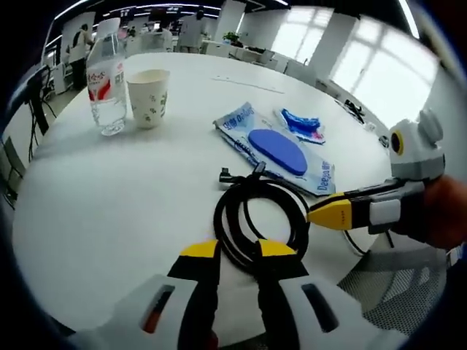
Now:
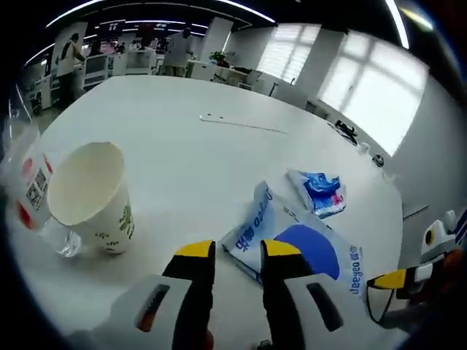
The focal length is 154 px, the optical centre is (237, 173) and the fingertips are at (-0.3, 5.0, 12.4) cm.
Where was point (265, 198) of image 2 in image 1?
[248, 111]
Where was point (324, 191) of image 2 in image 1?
[302, 123]
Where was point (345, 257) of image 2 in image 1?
[316, 166]
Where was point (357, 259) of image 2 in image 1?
[327, 169]
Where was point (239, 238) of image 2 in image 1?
[225, 121]
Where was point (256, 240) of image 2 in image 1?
[239, 129]
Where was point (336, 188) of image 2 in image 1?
[315, 126]
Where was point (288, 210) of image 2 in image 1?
[266, 122]
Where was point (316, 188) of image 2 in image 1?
[293, 118]
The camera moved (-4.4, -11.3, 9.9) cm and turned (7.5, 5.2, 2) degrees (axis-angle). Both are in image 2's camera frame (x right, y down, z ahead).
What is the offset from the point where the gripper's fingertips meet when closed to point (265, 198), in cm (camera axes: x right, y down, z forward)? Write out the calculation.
Same point in image 1: (248, 111)
Lens distortion: too large to triangulate
Estimated depth ≈ 18.7 cm
Right of the camera = (x - centre x) · depth / focal length = (265 - 237) · 18.7 / 154 = 3.4 cm
Down from the camera = (y - centre y) · depth / focal length = (198 - 173) · 18.7 / 154 = 3.0 cm
Offset = (right, down, depth) - fingertips = (3.4, 3.0, 18.7) - (-0.3, 5.0, 12.4) = (3.7, -2.0, 6.3) cm
Would closing now pinch that exact spot? no
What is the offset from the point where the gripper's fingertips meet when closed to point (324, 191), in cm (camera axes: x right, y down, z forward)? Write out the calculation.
Same point in image 1: (302, 123)
Lens distortion: too large to triangulate
Estimated depth ≈ 25.4 cm
Right of the camera ≈ 16.1 cm
Down from the camera ≈ 3.3 cm
Offset = (right, down, depth) - fingertips = (16.1, 3.3, 25.4) - (-0.3, 5.0, 12.4) = (16.4, -1.7, 13.0) cm
Would closing now pinch that exact spot? no
